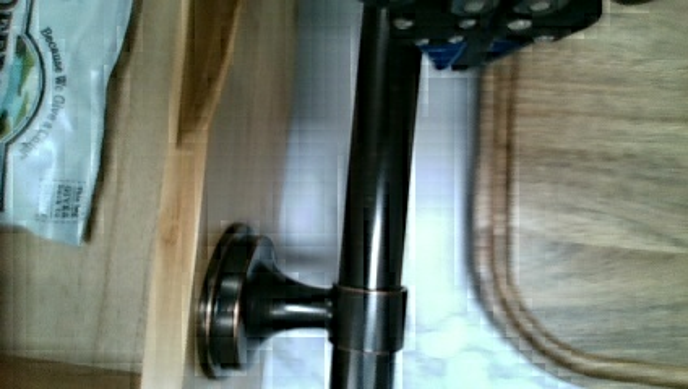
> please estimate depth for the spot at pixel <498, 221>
24 cm
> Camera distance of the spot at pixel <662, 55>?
23 cm
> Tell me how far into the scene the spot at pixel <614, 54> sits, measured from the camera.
23 cm
